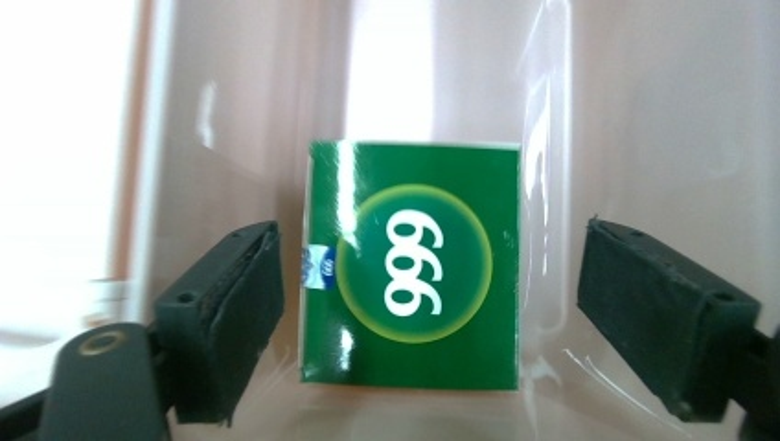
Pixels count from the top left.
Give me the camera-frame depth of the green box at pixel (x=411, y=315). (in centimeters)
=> around 14.2 cm
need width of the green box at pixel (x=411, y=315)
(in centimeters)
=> around 7.6 cm
